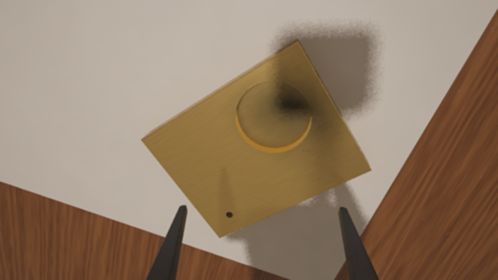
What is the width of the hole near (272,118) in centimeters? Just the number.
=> 4
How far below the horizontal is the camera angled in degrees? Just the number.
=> 65
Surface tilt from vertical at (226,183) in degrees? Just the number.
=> 90
